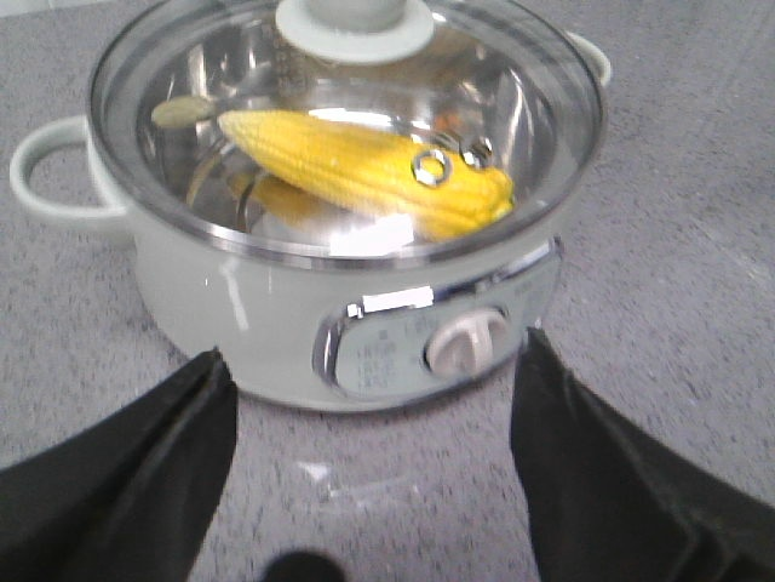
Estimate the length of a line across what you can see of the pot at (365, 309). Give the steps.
Physical span ≈ 22.1 cm
Opposite edges: (24, 205), (572, 205)
Span in pixels = 572 - 24 = 548 px
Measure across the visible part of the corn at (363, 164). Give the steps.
Physical span ≈ 4.5 cm
Opposite edges: (348, 208), (376, 131)
Span in pixels = sqrt((376 - 348)^2 + (208 - 131)^2) = 82 px
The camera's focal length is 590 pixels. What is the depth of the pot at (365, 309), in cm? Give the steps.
Distance from the camera = focal length * physical span / span in pixels = 590 * 22.1 / 548 = 23.8 cm
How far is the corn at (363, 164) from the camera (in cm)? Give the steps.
Distance from the camera = focal length * physical span / span in pixels = 590 * 4.5 / 82 = 32.4 cm
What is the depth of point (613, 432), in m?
0.086
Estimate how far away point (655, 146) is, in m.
0.490
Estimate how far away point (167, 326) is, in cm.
29.0
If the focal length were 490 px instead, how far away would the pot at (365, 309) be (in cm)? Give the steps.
Distance from the camera = focal length * physical span / span in pixels = 490 * 22.1 / 548 = 19.8 cm
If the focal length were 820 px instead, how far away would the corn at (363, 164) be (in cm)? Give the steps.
Distance from the camera = focal length * physical span / span in pixels = 820 * 4.5 / 82 = 45.0 cm
